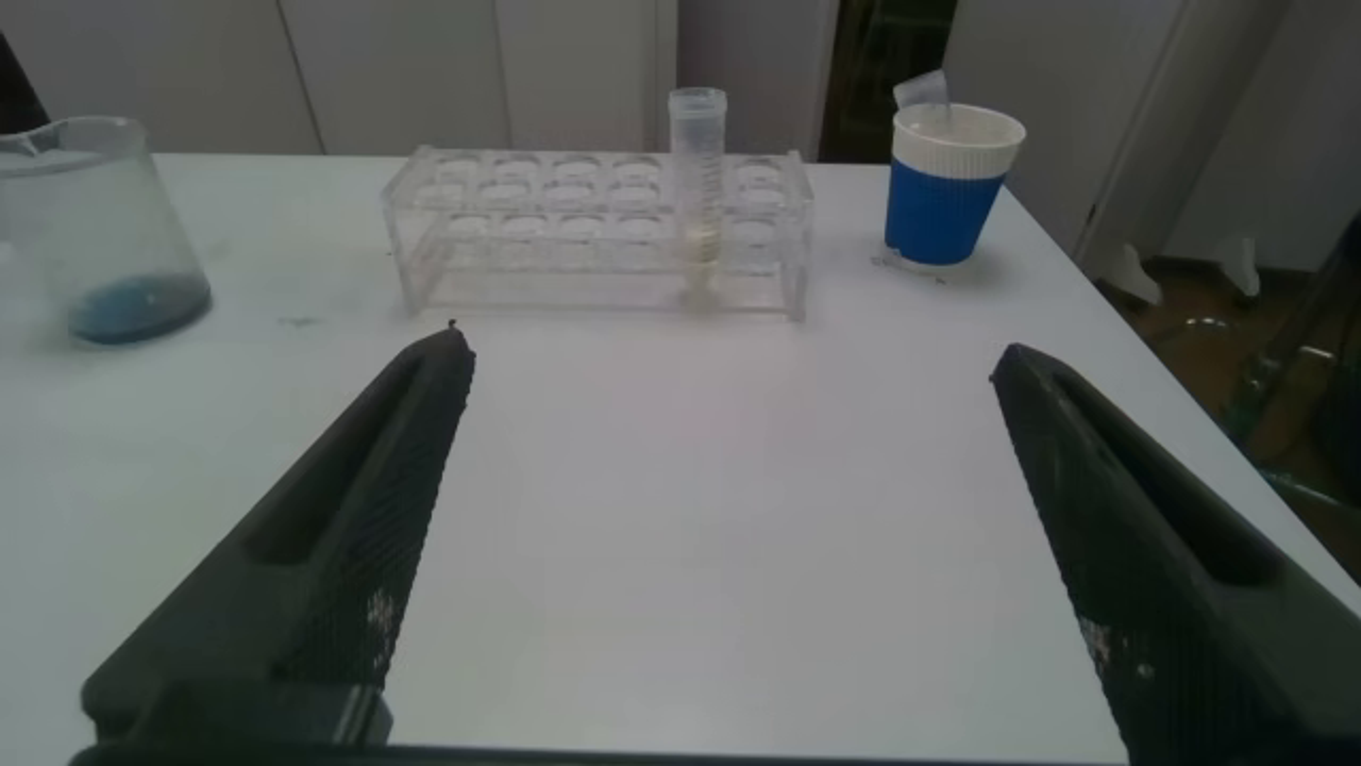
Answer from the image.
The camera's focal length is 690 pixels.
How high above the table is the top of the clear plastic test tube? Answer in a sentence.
The top of the clear plastic test tube is 4.6 inches above the table.
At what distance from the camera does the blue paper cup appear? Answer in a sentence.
The blue paper cup is at a depth of 16.0 inches.
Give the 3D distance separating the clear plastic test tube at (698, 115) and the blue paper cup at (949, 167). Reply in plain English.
Straight-line distance, the clear plastic test tube at (698, 115) to the blue paper cup at (949, 167): 6.2 inches.
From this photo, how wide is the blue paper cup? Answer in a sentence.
To grasp the blue paper cup, the gripper must open about 2.5 inches.
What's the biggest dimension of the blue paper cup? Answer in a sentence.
Measured end to end, the blue paper cup is approximately 4.0 inches.
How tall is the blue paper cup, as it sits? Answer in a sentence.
The blue paper cup stands 3.5 inches high.
